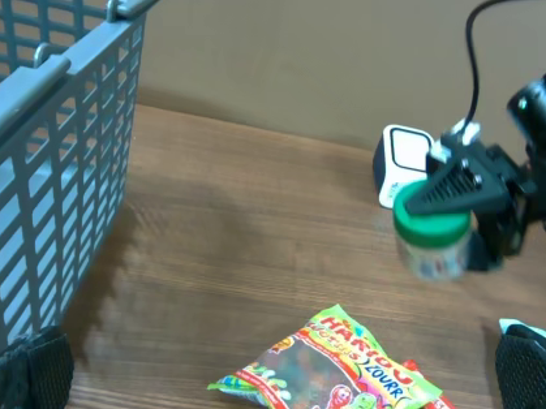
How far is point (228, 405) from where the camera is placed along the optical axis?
0.376 metres

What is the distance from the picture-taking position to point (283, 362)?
379 mm

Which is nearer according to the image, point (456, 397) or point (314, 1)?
point (456, 397)

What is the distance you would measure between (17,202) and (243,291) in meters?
0.282

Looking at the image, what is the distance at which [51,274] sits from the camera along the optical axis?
31.7 centimetres

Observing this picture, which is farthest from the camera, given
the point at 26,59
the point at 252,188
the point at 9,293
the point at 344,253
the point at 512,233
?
the point at 252,188

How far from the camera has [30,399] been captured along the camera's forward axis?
3.28 inches

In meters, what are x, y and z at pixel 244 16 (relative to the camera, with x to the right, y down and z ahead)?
(-0.044, -0.292, 0.651)

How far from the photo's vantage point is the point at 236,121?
2.524 feet

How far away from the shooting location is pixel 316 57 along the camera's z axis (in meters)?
0.686

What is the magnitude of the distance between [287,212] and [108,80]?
333 mm

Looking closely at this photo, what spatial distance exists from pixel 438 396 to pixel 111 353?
0.313m

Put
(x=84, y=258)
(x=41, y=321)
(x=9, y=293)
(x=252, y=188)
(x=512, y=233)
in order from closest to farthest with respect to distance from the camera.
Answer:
(x=9, y=293), (x=41, y=321), (x=512, y=233), (x=84, y=258), (x=252, y=188)

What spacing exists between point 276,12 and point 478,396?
22.75 inches

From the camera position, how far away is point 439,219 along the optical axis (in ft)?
1.121

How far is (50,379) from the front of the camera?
89mm

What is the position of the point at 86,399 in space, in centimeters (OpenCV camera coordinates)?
(-15.5, 16.2, 35.7)

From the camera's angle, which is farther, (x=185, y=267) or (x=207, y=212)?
(x=207, y=212)

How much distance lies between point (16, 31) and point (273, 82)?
1.247 ft

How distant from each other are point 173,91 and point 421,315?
537 millimetres

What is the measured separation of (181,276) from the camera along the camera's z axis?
47.5cm

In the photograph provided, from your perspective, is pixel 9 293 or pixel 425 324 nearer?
pixel 9 293

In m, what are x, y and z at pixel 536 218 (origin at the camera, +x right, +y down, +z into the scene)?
(0.227, 0.012, 0.353)
